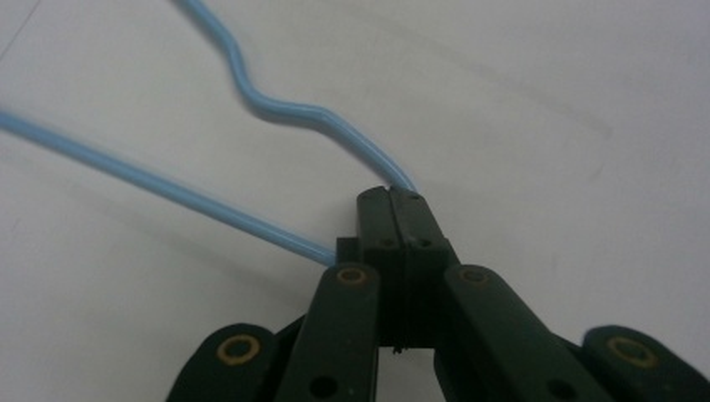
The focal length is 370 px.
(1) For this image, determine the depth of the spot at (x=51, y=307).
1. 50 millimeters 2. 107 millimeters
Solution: 2
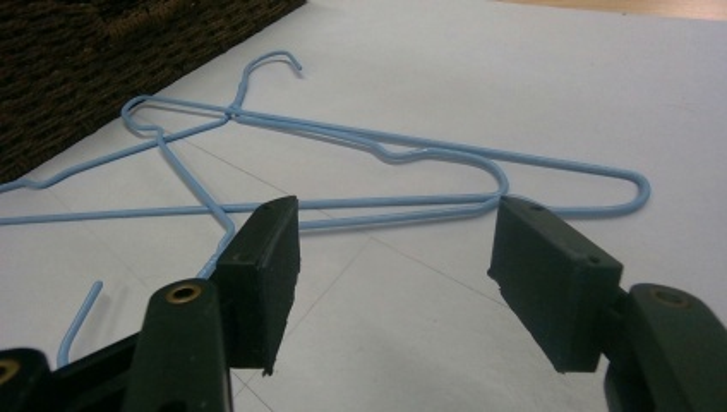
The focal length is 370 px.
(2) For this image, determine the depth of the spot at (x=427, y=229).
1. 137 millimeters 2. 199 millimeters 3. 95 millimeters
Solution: 2
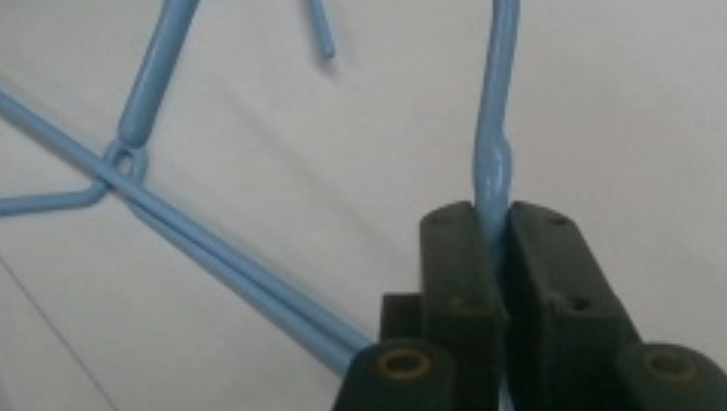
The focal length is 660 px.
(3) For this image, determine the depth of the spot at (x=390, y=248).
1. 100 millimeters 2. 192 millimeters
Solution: 2
